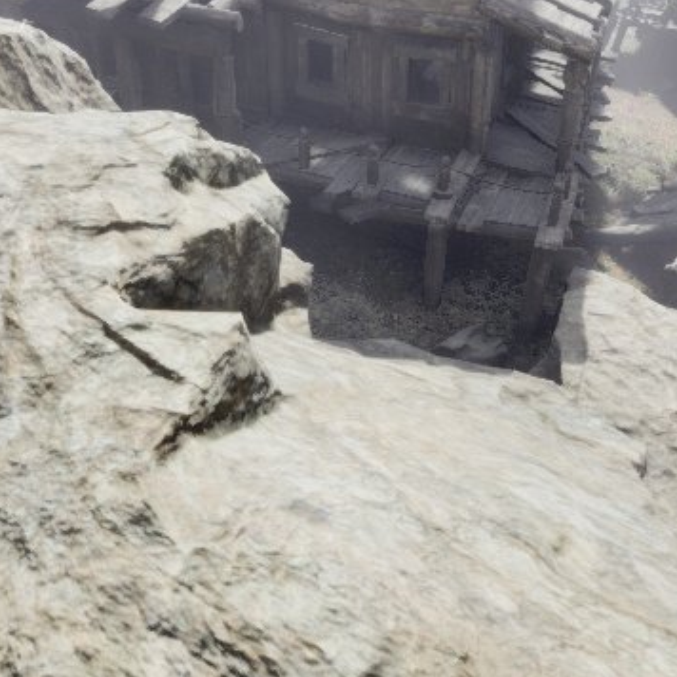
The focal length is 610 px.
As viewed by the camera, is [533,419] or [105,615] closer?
[105,615]

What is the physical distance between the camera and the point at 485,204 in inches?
494

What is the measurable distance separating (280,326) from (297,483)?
336cm

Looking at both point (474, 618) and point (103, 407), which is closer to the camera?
point (474, 618)

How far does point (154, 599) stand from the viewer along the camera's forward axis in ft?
7.17

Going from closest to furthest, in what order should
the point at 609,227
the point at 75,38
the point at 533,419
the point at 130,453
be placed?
the point at 130,453 < the point at 533,419 < the point at 75,38 < the point at 609,227

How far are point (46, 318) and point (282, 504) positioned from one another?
5.91 feet

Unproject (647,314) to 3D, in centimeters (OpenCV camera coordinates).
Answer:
(585, -42, 1104)

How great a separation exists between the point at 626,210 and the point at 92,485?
64.4ft

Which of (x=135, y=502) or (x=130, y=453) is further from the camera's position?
(x=130, y=453)

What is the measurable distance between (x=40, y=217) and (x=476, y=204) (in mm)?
9811

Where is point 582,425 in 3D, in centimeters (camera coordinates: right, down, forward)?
(380, 135, 902)

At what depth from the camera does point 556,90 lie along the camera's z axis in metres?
17.9

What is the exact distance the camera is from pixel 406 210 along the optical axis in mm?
12579

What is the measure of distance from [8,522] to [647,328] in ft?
35.7

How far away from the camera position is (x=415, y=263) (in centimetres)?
1503

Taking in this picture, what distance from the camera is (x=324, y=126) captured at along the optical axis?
48.8 ft

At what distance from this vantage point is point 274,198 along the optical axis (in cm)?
587

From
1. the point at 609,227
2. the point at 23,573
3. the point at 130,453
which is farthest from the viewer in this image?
the point at 609,227

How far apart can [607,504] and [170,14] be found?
11.9 meters

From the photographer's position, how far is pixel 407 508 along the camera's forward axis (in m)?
2.73

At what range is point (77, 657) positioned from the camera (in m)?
2.07

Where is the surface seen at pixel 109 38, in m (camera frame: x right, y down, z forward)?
(-5.48, -7.23, 15.92)
